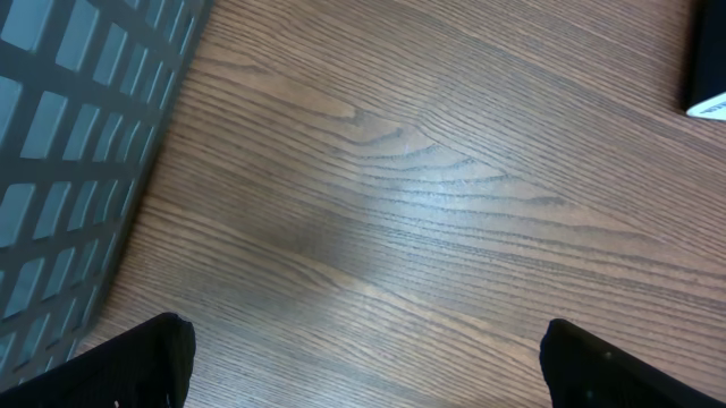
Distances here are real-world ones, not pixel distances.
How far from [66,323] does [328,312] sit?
0.549ft

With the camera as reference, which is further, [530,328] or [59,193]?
[530,328]

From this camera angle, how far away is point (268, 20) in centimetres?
27.9

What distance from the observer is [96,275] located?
23.5 cm

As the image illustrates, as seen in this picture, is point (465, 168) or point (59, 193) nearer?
point (59, 193)

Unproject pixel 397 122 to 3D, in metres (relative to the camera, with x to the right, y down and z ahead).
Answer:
(0.026, -0.065, 0.290)

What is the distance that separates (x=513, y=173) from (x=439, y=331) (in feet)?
0.466

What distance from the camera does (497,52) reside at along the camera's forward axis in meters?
0.294

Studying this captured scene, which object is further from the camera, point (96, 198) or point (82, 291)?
point (82, 291)

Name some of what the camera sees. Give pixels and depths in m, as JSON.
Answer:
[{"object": "grey basket", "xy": [68, 170], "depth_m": 0.160}]

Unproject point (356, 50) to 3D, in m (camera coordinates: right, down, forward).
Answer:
(-0.006, -0.120, 0.285)

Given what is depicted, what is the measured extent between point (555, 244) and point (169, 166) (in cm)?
31.4

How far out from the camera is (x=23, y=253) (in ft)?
0.500

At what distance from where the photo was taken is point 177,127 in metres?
0.278

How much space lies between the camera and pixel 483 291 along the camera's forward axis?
11.90 inches

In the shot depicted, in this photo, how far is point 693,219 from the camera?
1.028 ft

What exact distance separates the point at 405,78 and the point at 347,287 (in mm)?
171

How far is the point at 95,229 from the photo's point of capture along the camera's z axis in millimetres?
206
